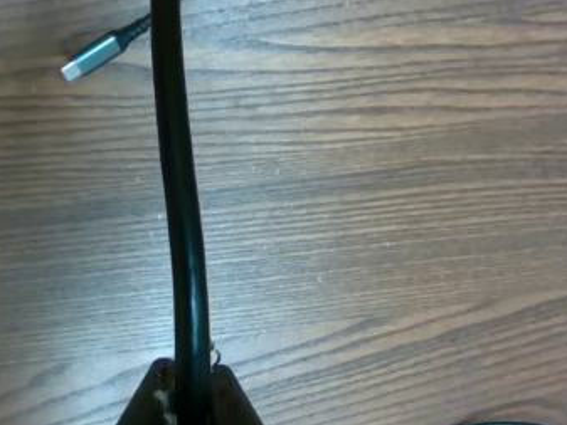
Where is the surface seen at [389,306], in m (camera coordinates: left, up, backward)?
(-0.060, -0.055, -0.334)

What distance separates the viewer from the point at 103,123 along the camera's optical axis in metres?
0.25

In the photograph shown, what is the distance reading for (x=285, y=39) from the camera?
264 mm

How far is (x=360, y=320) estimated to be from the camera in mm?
332

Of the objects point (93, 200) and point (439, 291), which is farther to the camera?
point (439, 291)

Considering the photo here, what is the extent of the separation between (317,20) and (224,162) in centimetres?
8.2

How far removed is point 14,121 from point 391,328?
241 mm

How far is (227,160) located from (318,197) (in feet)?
0.18

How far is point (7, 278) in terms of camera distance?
0.864ft

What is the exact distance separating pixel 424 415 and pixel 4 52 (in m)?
0.33

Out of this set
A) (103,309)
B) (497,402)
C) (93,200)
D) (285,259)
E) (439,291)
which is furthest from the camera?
(497,402)

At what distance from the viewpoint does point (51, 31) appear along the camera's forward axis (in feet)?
0.76

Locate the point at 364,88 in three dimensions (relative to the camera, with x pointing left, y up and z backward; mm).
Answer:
(-40, 63, -284)

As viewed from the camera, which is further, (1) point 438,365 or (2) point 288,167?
(1) point 438,365

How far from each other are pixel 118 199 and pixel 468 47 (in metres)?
0.19

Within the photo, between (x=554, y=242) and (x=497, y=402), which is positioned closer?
(x=554, y=242)

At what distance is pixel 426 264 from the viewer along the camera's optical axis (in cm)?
33.1

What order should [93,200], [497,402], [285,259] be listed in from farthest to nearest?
[497,402], [285,259], [93,200]

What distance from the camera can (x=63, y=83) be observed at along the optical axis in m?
0.24

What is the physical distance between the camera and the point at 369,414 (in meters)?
0.36

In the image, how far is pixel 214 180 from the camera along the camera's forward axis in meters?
0.28

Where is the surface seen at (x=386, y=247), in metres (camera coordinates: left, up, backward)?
(-0.056, -0.020, -0.320)

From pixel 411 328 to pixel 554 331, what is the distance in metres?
0.10
